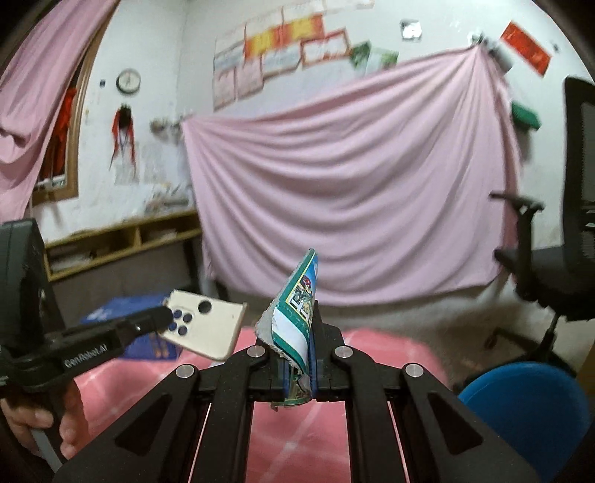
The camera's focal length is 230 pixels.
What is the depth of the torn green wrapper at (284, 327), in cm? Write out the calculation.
True size ≈ 2.3 cm
Edges: (255, 327), (311, 327)
Size in pixels = 311 − 255 = 56 px
Depth = focal length × true size ÷ size in pixels = 230 × 2.3 ÷ 56 = 9.4 cm
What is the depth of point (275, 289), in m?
1.193
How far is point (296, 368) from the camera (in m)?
0.075
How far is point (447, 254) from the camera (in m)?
0.833
